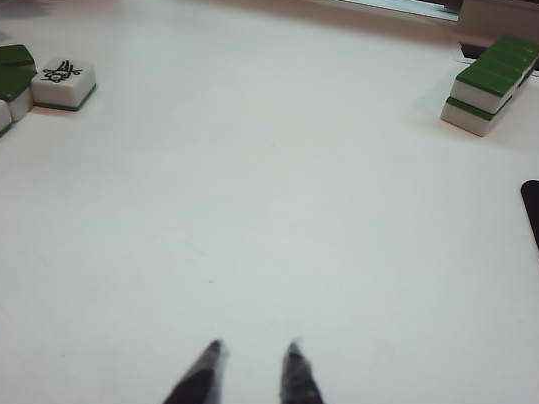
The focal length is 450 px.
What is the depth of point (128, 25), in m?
0.495
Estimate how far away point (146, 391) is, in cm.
19.8
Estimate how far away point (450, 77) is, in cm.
51.1
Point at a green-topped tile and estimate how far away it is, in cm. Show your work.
Position in the image: (476, 76)
Edge pixels: (464, 70), (507, 90)
Size in the image = √((507 - 464)² + (90 - 70)²) = 47 px
True size ≈ 4.3 cm
Distance from the camera = focal length × true size / size in the image = 450 × 4.3 / 47 = 41.2 cm
